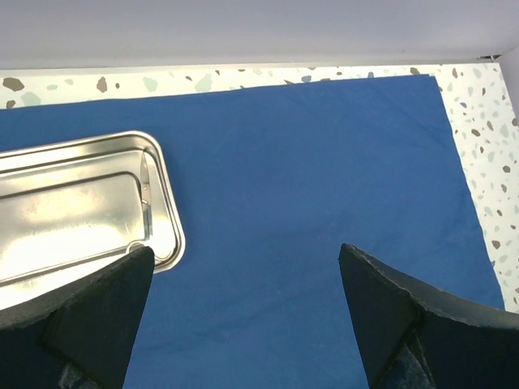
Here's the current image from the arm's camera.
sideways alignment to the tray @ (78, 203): 20.7 centimetres to the left
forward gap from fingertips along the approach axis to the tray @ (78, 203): 15.8 centimetres
